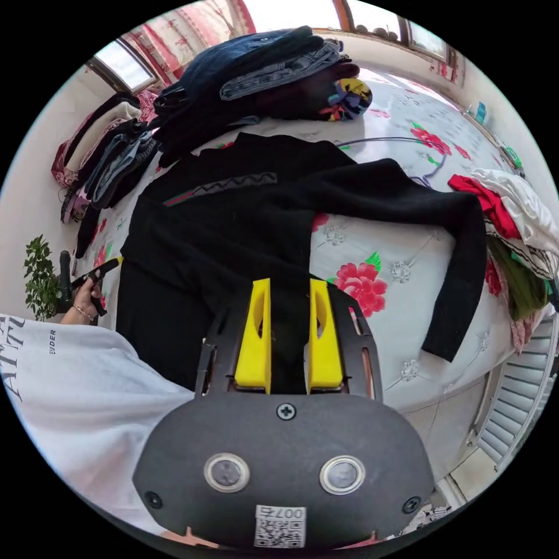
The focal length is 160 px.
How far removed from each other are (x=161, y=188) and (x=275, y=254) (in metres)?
0.46

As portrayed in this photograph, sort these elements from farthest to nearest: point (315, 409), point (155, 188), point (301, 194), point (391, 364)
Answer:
point (155, 188)
point (301, 194)
point (391, 364)
point (315, 409)

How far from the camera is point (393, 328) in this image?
195mm

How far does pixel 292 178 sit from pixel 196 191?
9.46 inches

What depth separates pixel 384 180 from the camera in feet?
0.68

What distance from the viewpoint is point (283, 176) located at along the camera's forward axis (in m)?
0.27

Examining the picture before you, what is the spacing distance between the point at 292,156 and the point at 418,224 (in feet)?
0.93

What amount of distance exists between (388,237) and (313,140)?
29.6 cm

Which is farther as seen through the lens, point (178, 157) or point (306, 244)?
point (178, 157)

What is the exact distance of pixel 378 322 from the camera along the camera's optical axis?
7.96 inches

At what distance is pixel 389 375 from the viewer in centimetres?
18.1

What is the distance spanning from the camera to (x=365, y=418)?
39 millimetres

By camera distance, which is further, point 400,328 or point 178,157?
point 178,157

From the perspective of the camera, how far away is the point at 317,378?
0.195 feet

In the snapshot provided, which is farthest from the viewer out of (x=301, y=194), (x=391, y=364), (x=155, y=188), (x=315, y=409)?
(x=155, y=188)

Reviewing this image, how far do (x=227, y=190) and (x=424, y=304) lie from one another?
41.9 cm

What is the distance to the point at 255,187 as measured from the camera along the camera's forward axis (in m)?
0.28

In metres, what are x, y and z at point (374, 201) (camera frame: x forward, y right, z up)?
(0.210, 0.148, 0.128)

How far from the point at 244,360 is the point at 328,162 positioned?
347 millimetres

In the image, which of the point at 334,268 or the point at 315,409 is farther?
the point at 334,268

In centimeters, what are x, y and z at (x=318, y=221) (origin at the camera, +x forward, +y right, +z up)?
(25.0, 6.3, 10.1)

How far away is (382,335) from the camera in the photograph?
7.76 inches

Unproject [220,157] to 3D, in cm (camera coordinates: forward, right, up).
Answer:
(34.4, -15.9, 33.9)
